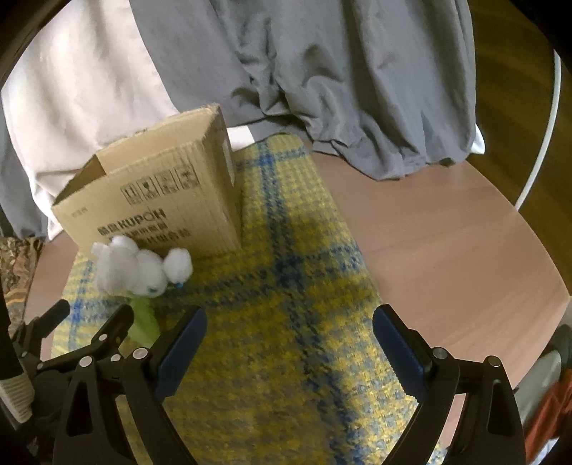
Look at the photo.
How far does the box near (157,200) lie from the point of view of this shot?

186mm.

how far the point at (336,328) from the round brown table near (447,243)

208mm.

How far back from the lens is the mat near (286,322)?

209mm.

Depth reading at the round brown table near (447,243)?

260mm.

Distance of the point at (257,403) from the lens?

160mm.

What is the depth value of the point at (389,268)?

245mm.

